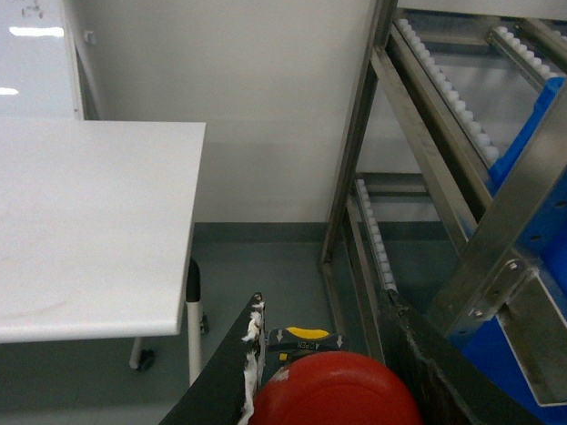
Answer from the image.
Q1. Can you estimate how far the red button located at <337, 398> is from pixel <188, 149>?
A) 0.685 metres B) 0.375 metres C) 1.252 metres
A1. A

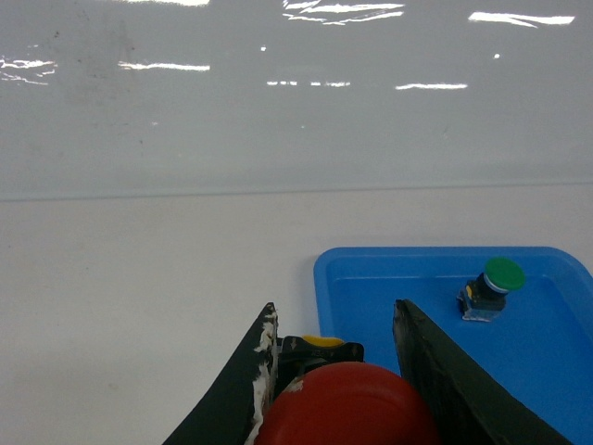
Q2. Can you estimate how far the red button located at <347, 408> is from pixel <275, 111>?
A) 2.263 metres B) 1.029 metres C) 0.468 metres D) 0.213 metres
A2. C

